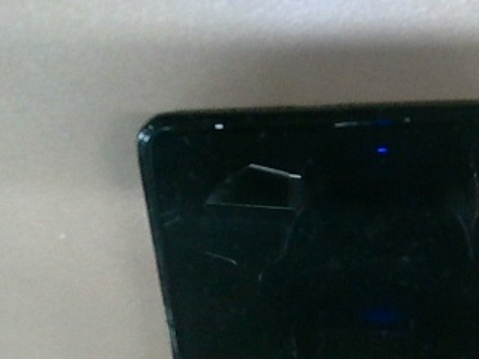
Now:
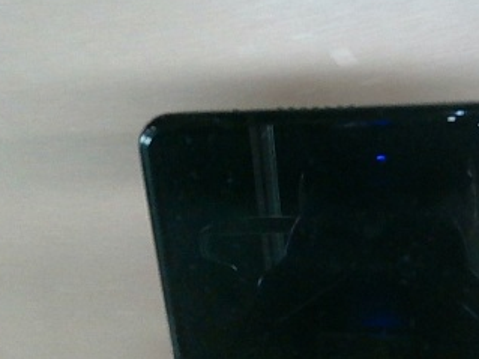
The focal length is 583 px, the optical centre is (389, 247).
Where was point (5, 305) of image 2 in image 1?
out of view
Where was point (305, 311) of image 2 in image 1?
moved
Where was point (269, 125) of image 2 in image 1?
moved
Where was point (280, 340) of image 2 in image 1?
moved
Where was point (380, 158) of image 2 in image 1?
moved
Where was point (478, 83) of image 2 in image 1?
out of view
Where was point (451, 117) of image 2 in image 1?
moved
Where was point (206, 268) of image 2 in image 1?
moved
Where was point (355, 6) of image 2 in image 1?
out of view
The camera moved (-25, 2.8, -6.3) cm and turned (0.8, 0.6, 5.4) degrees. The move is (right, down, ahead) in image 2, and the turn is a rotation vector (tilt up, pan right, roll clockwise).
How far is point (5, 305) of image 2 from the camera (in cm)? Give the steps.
Match in image 1: out of view, so can't triangulate
Estimated depth ≈ 19.5 cm
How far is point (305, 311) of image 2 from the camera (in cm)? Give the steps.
Match in image 1: it moved, so can't triangulate
Estimated depth ≈ 12.4 cm
